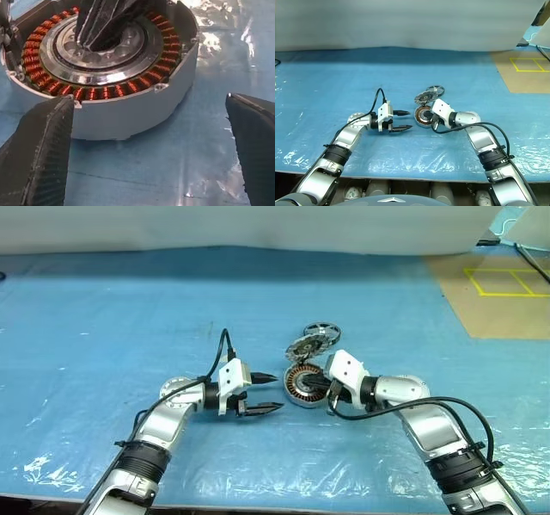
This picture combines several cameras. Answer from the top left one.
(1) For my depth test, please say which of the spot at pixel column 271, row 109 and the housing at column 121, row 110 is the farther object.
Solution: The more distant is the housing at column 121, row 110.
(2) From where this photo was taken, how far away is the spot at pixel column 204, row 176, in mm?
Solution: That's 137 mm.
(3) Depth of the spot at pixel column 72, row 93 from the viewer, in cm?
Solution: Approximately 13.7 cm.
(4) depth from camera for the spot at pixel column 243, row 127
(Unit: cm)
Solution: The depth is 9.9 cm.
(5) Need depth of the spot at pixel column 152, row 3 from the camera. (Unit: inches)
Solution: Its depth is about 6.4 in.
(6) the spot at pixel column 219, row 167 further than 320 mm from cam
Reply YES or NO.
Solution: NO
